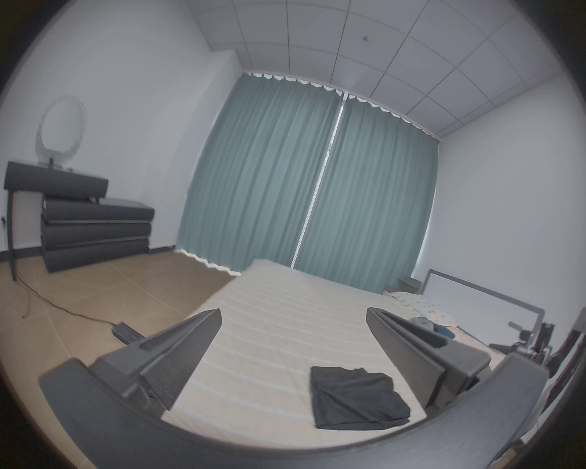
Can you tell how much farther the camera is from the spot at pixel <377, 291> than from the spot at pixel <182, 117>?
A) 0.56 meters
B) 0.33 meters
A
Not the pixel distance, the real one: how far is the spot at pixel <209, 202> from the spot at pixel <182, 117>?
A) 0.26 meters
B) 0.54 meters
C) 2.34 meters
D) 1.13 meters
D
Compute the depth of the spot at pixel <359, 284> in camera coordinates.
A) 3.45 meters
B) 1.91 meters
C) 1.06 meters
B
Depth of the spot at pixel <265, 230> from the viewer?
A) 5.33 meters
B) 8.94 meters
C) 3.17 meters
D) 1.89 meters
D
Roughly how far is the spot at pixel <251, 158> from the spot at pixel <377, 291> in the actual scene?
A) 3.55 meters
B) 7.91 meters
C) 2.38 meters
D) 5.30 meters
C
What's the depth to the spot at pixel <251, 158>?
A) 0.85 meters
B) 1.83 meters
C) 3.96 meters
B
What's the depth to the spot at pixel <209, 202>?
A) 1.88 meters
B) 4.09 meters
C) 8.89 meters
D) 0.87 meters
A
